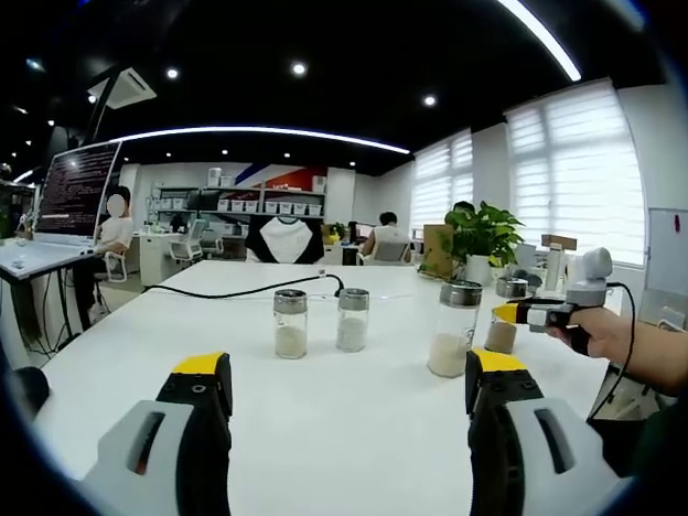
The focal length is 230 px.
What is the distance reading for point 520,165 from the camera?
6.315 feet

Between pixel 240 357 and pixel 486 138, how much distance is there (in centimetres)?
337.6

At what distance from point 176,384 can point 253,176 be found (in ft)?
18.287

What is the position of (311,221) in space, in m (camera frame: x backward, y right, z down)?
(-1.434, -0.204, -0.231)

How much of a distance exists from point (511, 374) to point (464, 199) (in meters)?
3.415

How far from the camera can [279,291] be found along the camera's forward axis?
30.0 cm

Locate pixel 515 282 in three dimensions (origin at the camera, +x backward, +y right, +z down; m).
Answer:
(-0.276, 0.255, 0.038)

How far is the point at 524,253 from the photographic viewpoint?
3.486ft

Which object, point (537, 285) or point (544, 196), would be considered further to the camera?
point (544, 196)

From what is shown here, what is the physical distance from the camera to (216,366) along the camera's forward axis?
91 mm

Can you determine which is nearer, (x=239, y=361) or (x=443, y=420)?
(x=443, y=420)

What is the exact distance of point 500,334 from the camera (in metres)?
0.284

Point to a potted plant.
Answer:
(480, 234)

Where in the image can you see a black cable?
[238,293]

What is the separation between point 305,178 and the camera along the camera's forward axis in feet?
16.864

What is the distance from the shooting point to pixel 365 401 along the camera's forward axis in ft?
0.689

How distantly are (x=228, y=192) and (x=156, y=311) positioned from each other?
5069 millimetres

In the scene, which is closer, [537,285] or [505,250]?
[537,285]

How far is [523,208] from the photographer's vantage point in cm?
196.5
